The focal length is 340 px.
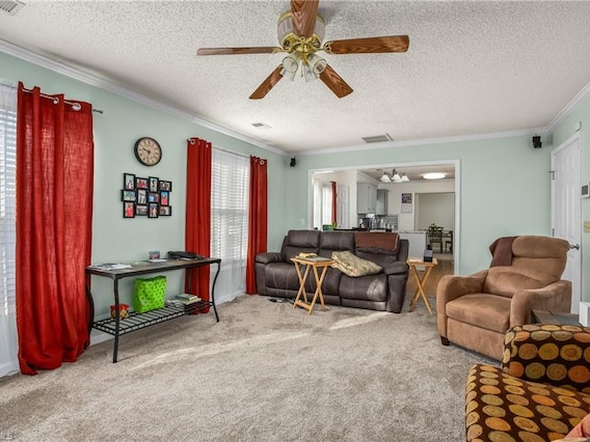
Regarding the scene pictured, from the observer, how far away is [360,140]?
17.3 feet

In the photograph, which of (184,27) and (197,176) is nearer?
(184,27)

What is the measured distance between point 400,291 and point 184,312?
247cm

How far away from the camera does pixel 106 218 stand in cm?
320

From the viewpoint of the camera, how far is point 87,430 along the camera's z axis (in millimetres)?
1818

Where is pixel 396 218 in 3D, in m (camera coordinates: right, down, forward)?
(3.18, -0.08, 10.54)

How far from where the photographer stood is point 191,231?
4075 millimetres

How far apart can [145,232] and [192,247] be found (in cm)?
62

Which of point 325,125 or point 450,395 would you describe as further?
point 325,125

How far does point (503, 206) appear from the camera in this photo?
473 cm

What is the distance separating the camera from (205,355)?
2812 mm

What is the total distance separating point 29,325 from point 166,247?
1.50 metres

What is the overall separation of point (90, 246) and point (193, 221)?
4.11 ft

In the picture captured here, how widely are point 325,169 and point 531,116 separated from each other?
10.0 feet

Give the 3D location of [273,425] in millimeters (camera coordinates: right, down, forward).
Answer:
(-115, 1115, 1841)

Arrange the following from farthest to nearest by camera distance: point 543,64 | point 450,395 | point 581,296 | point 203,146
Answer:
point 203,146, point 581,296, point 543,64, point 450,395

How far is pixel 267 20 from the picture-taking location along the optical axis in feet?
7.14

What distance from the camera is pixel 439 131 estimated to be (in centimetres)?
469

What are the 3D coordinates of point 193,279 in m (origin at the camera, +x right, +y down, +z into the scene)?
(-1.22, 0.71, 4.09)

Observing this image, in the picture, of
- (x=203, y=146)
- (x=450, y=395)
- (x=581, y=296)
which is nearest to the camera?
(x=450, y=395)

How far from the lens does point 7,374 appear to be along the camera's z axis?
8.09 feet

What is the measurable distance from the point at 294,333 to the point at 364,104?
8.29 ft

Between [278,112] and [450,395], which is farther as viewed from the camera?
[278,112]
